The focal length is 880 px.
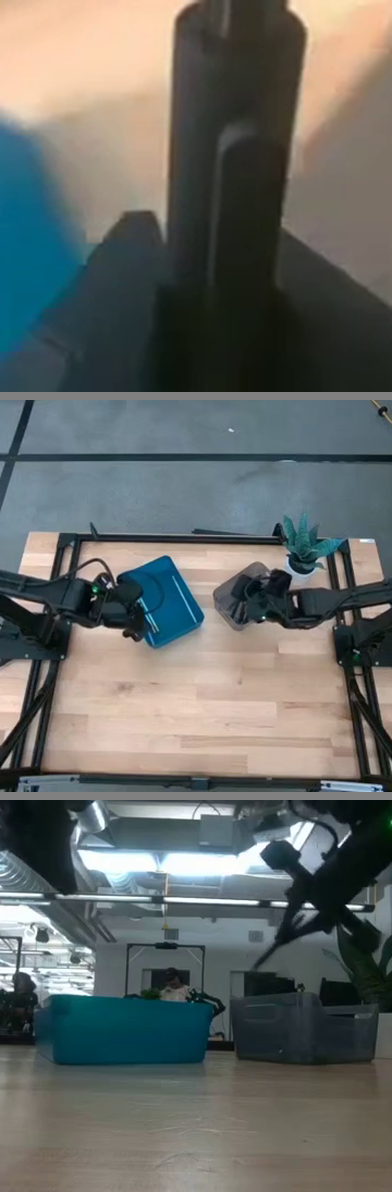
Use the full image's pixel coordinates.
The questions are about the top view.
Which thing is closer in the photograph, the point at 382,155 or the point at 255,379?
the point at 255,379

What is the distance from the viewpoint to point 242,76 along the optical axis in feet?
0.22

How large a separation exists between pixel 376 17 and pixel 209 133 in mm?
241

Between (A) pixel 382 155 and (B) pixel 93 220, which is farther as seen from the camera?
(B) pixel 93 220

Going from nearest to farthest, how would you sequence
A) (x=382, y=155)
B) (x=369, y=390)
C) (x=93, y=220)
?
1. (x=369, y=390)
2. (x=382, y=155)
3. (x=93, y=220)

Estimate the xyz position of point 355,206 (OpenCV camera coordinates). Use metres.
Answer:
(0.039, 0.002, 0.223)

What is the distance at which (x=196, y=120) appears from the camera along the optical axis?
0.230ft

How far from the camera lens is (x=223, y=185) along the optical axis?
7.4 cm

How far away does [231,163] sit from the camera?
72 mm

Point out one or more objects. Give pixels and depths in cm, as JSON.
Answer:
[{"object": "black thicker writing stick", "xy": [231, 130], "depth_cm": 7.0}]

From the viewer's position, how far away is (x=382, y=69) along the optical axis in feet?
0.66

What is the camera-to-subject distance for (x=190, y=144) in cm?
7.2

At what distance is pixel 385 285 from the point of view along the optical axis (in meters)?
0.25

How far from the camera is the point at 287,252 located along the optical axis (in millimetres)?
89

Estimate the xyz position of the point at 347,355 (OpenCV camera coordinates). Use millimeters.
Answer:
(12, 12, 71)

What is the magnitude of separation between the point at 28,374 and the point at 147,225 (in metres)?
0.03

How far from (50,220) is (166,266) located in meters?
0.27
